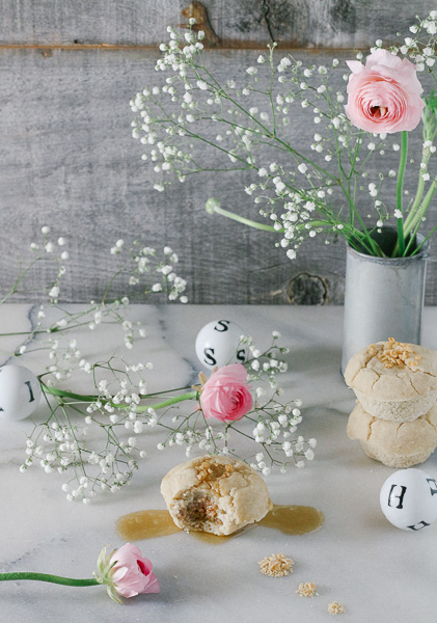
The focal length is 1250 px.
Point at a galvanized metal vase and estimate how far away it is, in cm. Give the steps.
Position in the image: (383, 297)
Opposite edges: (343, 373), (417, 235)
Size in pixels = √((417 − 343)² + (373 − 235)²) = 157 px
Actual size ≈ 12.0 cm
Depth = focal length × actual size / size in pixels = 1250 × 12.0 / 157 = 95.5 cm
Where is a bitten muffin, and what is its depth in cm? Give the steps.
Position in the image: (215, 495)
Opposite edges: (161, 491), (270, 499)
Size in pixels = √((270 − 161)² + (499 − 491)²) = 109 px
Actual size ≈ 7.4 cm
Depth = focal length × actual size / size in pixels = 1250 × 7.4 / 109 = 84.9 cm
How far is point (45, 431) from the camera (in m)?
0.943
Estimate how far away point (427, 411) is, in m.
0.889
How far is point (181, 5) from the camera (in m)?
1.016
